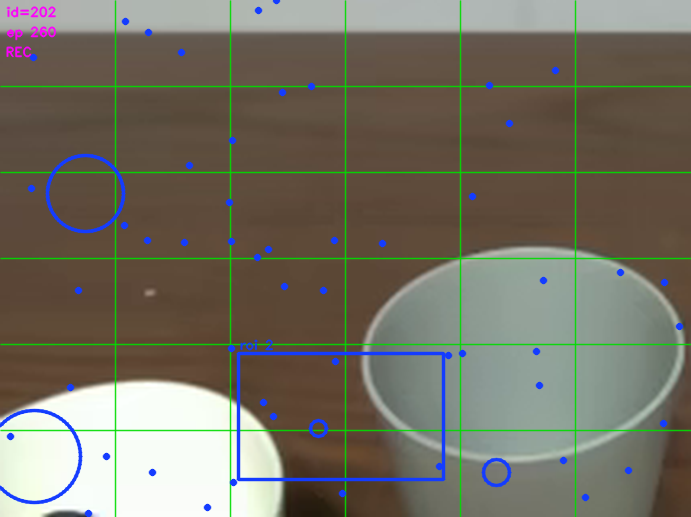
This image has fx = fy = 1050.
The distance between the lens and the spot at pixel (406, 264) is 42.5 cm.
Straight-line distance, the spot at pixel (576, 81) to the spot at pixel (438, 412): 29.9 cm.
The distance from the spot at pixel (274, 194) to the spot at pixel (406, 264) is 8.6 cm.
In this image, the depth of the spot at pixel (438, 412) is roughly 28.9 cm.
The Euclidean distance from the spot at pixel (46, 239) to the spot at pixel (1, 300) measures 4.3 cm.
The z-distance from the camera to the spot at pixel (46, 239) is 47.8 cm.
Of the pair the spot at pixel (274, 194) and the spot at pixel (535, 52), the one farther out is the spot at pixel (535, 52).
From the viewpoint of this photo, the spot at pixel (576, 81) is 53.8 cm away.
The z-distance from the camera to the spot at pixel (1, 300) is 44.3 cm.
